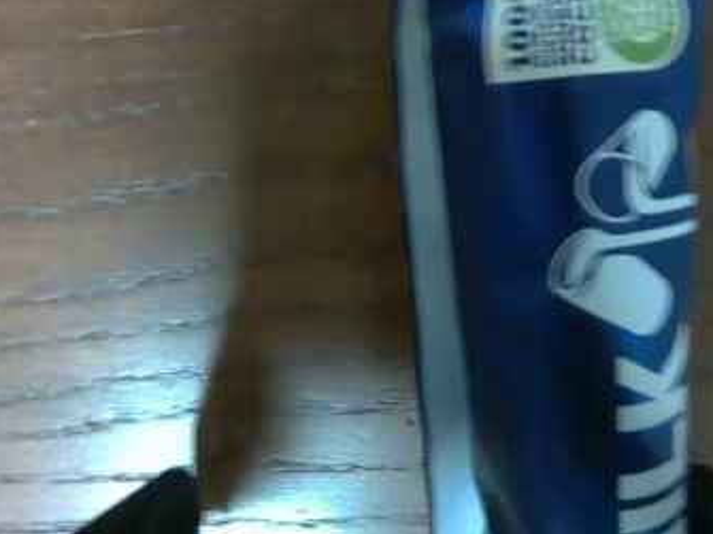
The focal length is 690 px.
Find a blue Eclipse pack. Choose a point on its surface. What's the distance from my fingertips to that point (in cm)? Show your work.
Where the fingertips would meet: pixel (424, 522), depth ≈ 9.5 cm
Blue Eclipse pack: pixel (548, 35), depth ≈ 6.6 cm
Ahead = object depth − fingertip depth = 6.6 − 9.5 = -2.9 cm
Right of the fingertips ≈ 1.2 cm
Down from the fingertips ≈ -5.7 cm
Total distance = √(ahead² + right² + down²) = √((-2.9)² + 1.2² + (-5.7)²) = 6.5 cm
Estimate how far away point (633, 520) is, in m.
0.074
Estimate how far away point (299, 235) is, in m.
0.095
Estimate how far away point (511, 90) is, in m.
0.067
